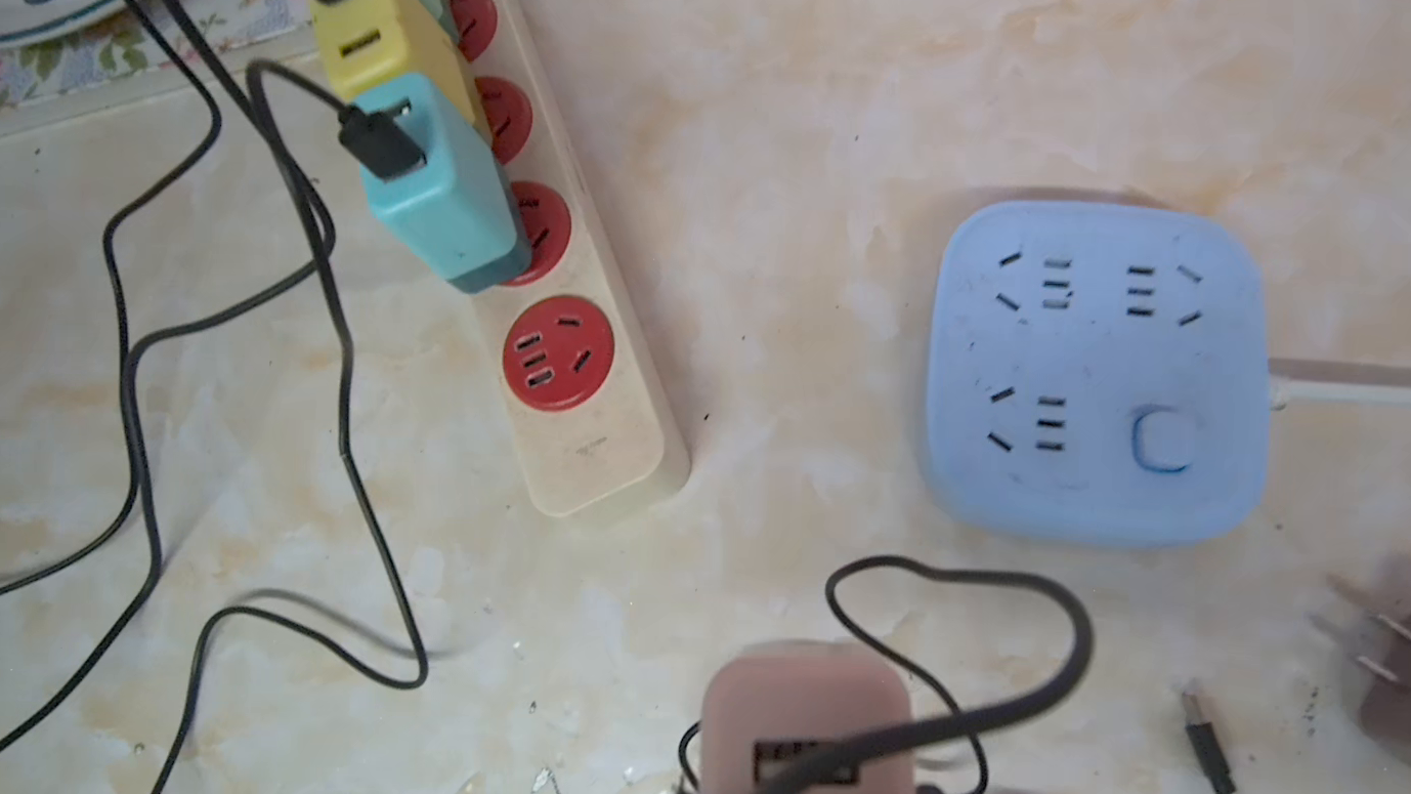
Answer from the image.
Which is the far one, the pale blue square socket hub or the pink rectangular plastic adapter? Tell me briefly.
the pale blue square socket hub
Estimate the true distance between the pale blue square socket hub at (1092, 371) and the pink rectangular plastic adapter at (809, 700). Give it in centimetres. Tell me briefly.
approx 16.0cm
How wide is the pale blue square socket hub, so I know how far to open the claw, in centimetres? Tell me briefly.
Somewhere near 10.1cm.
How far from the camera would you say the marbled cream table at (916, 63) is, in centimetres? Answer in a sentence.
The marbled cream table sits about 27.6cm away.
